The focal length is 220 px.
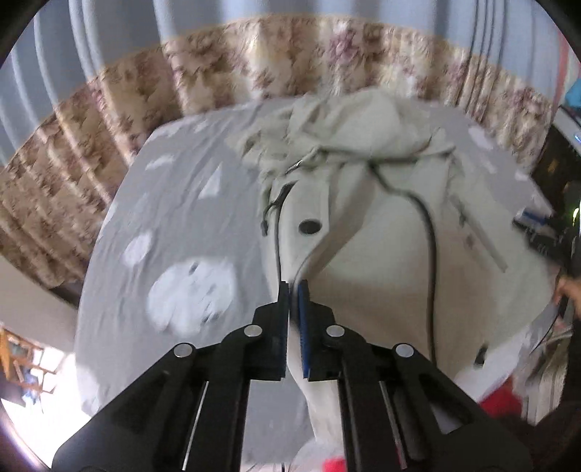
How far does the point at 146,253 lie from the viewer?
274 mm

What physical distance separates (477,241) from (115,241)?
0.56 metres

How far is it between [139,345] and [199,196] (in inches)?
9.29

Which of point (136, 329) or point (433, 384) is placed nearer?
point (433, 384)

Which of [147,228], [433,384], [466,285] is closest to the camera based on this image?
[433,384]

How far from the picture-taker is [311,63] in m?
0.56

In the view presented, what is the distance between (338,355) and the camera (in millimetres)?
69

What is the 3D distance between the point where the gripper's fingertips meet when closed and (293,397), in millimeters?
127

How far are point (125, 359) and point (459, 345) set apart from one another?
0.39 meters

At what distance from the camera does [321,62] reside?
21.38 inches

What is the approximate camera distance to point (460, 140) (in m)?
0.41

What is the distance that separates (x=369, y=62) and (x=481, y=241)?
0.65 meters

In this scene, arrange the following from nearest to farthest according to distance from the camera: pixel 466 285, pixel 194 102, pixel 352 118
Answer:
pixel 466 285
pixel 352 118
pixel 194 102

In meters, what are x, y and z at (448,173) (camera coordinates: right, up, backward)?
(0.274, 0.103, -0.309)

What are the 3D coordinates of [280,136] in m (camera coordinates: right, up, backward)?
(-0.017, 0.162, -0.353)

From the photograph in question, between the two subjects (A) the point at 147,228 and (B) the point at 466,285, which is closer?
(B) the point at 466,285

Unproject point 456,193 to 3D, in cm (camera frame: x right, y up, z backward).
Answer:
(27.2, 6.4, -28.8)

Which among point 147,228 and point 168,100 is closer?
point 147,228

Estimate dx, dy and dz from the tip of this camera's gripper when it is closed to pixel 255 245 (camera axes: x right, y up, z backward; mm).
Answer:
(-43, 19, -142)

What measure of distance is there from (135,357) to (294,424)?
0.638ft

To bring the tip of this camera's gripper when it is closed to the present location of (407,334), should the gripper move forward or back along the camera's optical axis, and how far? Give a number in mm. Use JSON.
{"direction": "forward", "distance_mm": 46}

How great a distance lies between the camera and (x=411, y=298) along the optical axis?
19.2 centimetres

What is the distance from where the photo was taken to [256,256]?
263mm

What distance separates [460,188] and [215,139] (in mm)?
483

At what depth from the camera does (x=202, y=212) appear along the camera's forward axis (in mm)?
311

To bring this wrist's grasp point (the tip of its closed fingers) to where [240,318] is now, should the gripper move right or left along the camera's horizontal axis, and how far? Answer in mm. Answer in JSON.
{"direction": "left", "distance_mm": 52}

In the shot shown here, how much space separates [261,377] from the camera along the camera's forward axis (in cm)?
6.5
